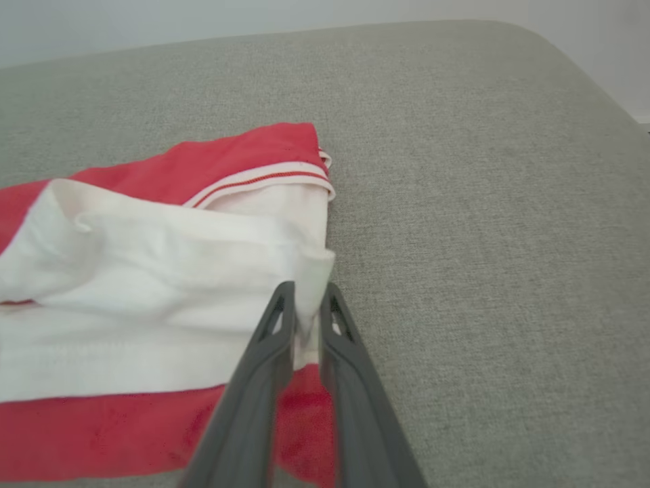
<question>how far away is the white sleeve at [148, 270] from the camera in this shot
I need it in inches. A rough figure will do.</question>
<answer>4 in.</answer>
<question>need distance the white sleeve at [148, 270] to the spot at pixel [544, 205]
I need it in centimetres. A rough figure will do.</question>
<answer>20 cm.</answer>
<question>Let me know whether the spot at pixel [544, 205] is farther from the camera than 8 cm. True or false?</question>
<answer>True.</answer>
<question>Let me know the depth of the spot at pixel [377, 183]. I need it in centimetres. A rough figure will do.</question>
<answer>19 cm.</answer>
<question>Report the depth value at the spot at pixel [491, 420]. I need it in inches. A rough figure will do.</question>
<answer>5 in.</answer>
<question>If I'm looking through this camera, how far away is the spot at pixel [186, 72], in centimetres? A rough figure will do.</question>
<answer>27 cm.</answer>
